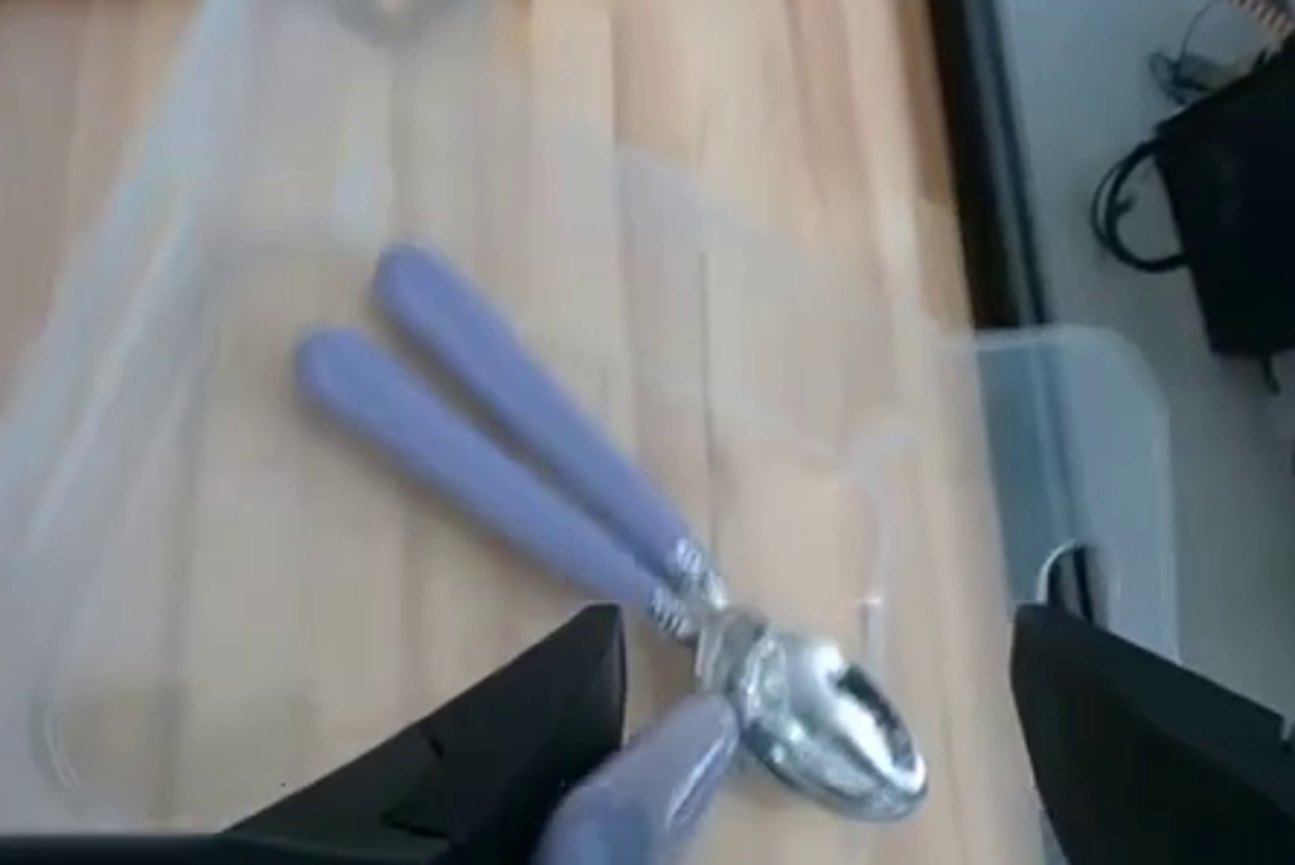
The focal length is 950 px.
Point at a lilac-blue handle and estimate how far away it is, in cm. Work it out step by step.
Pixel: (365, 388)
Endpoints: (301, 341), (650, 598)
Apparent span = sqrt((650 - 301)^2 + (598 - 341)^2) = 433 px
True span: about 8.6 cm
Depth = focal length * true span / apparent span = 950 * 8.6 / 433 = 18.9 cm
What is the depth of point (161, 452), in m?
0.165
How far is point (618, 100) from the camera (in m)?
0.250
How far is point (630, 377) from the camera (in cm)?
22.9
